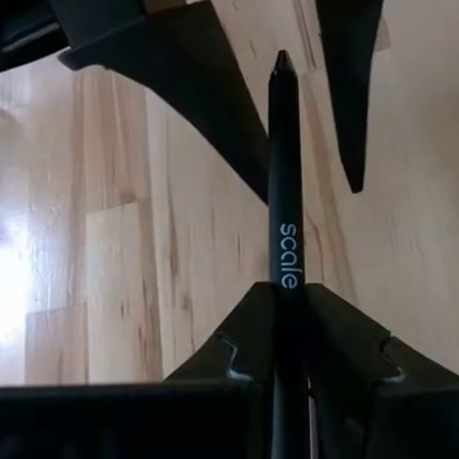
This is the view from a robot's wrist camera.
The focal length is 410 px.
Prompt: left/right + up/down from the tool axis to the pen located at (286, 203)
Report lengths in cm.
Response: 0.4 centimetres left and 2.7 centimetres up

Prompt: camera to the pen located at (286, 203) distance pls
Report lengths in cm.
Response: 10.3 centimetres

